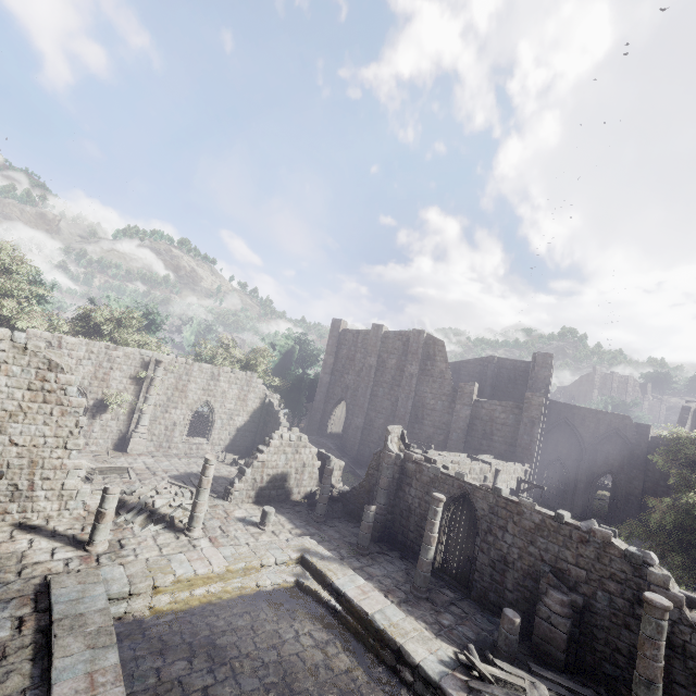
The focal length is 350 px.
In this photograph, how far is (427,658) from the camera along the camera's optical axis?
10336 mm

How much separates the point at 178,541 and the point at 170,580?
2991mm

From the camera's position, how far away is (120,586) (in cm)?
1048

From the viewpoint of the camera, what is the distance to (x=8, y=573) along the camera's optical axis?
10438 mm

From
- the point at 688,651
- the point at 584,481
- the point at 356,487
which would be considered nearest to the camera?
the point at 688,651

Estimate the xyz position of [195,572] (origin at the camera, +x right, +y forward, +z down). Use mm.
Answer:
(-5238, 11930, 7698)

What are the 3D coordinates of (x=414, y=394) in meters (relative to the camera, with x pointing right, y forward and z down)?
(5.98, 31.12, 4.13)

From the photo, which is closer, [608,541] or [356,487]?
[608,541]

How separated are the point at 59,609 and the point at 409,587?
1187cm

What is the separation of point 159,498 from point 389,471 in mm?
11350

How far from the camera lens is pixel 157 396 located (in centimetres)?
2450

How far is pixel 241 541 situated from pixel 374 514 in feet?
22.9

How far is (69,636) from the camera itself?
8430 mm

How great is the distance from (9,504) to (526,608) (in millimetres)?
20008

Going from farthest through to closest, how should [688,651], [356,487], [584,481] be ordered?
[584,481]
[356,487]
[688,651]

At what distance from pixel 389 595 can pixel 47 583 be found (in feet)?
37.3

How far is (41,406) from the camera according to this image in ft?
43.9

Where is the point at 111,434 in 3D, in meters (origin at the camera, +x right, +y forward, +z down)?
(-15.74, 23.16, 5.75)

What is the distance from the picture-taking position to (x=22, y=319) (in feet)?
72.1

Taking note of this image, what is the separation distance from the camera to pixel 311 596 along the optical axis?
42.5 feet

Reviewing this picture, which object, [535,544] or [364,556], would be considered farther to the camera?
[364,556]

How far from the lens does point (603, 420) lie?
105ft

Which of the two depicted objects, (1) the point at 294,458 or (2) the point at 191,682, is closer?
(2) the point at 191,682
